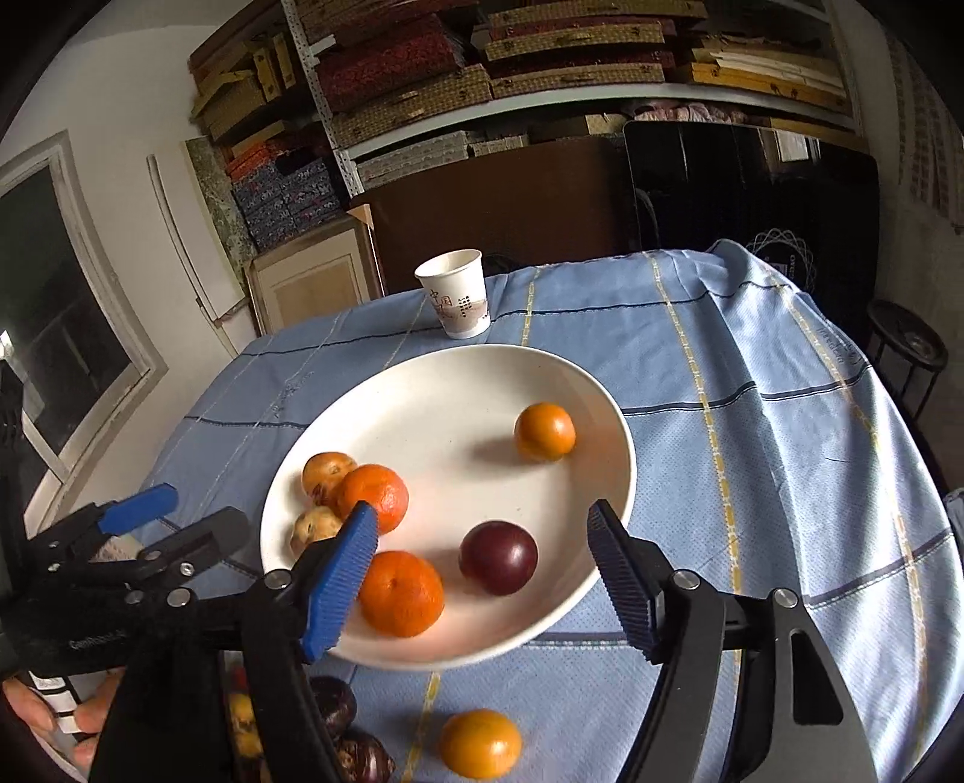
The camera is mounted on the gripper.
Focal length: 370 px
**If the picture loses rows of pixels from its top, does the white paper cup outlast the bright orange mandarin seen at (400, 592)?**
no

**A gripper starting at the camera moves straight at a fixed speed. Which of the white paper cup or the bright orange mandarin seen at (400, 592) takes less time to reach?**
the bright orange mandarin

